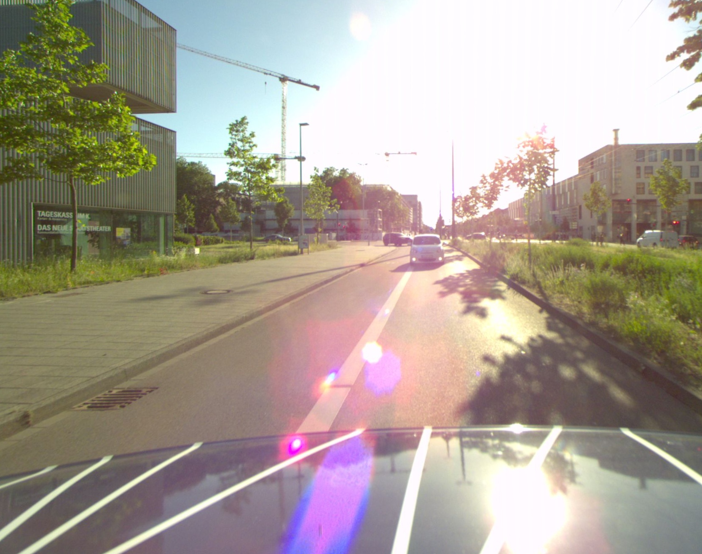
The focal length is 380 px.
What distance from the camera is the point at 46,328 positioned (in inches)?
300

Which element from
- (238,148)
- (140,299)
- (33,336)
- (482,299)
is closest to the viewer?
(33,336)

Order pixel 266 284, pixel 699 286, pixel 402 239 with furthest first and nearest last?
pixel 402 239 → pixel 266 284 → pixel 699 286

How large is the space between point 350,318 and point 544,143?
9.68m

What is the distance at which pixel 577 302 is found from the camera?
23.5 feet

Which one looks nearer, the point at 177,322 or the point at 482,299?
the point at 177,322

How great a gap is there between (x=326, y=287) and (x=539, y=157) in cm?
852

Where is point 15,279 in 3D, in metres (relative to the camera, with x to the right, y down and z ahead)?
(-8.69, -0.06, 12.44)

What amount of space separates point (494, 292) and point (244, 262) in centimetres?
1280

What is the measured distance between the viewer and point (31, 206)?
17687mm

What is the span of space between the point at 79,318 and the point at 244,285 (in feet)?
14.8

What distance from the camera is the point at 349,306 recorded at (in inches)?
367

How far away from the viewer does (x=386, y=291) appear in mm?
11153

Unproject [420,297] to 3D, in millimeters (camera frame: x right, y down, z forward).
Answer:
(1876, 528, 9870)

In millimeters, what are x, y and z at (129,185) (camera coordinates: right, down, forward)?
(-10771, -4740, 21696)

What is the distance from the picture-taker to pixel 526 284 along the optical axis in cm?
948

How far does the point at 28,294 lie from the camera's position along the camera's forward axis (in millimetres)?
10677

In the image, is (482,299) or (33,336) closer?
(33,336)

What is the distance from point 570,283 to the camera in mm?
8342

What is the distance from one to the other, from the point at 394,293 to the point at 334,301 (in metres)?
1.71

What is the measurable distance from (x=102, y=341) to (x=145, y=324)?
1.03 meters

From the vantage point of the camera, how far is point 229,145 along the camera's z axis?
22.2 m

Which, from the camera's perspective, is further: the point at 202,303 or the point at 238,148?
the point at 238,148
